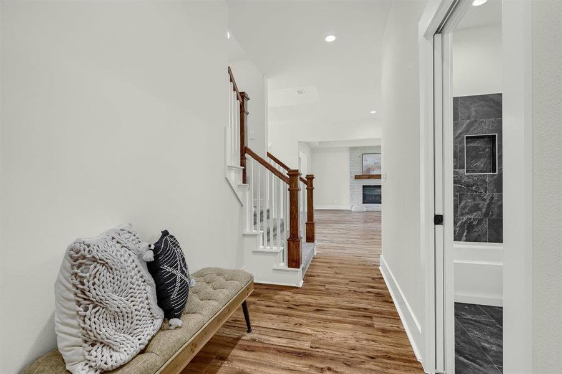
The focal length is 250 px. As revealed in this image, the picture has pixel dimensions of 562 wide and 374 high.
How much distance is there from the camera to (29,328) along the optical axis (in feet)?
3.16

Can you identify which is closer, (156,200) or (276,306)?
(156,200)

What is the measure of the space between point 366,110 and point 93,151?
596 centimetres

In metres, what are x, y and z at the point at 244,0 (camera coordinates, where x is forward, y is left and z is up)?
(2.47, 0.36, 1.82)

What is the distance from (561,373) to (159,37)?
7.40 feet

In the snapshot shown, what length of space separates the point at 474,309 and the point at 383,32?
119 inches

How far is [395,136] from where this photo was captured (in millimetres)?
2348

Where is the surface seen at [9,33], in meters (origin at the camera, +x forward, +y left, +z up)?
(0.93, 1.00, 0.57)

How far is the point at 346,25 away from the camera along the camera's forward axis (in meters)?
2.83

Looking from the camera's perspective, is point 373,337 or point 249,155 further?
point 249,155

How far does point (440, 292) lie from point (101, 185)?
6.39 ft

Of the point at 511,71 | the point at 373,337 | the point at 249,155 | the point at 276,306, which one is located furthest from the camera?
the point at 249,155

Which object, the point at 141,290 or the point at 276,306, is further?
the point at 276,306

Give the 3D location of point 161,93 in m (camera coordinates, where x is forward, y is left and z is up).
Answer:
(1.67, 0.79, 0.62)

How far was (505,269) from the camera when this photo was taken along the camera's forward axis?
2.31 ft

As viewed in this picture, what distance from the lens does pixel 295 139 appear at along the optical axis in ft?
24.3

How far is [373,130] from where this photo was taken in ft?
22.4

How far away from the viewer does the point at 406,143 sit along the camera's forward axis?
6.35ft

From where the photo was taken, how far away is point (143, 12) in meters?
1.53

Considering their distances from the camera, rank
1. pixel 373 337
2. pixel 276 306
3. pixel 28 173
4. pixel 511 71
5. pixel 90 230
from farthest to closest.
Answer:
1. pixel 276 306
2. pixel 373 337
3. pixel 90 230
4. pixel 28 173
5. pixel 511 71

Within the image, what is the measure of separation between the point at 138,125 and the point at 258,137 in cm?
268

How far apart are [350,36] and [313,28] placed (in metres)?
0.48

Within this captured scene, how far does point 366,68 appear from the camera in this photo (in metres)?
3.84
